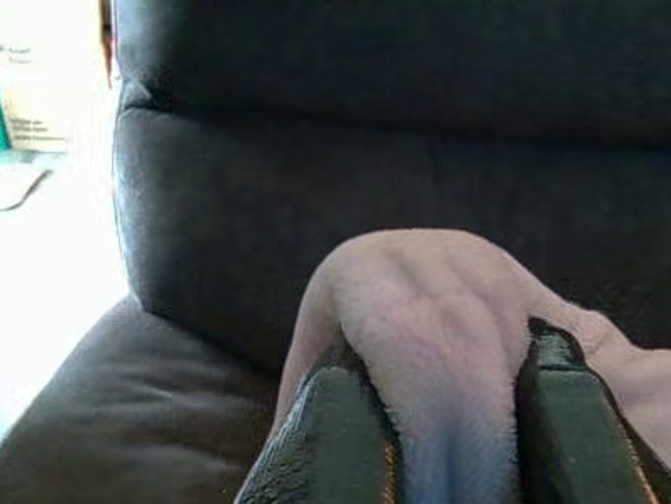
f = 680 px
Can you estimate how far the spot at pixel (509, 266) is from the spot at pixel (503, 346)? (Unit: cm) 2.1
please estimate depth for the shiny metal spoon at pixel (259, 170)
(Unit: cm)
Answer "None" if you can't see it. None
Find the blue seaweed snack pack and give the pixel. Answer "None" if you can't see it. None
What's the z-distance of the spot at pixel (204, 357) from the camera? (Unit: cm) 55.8
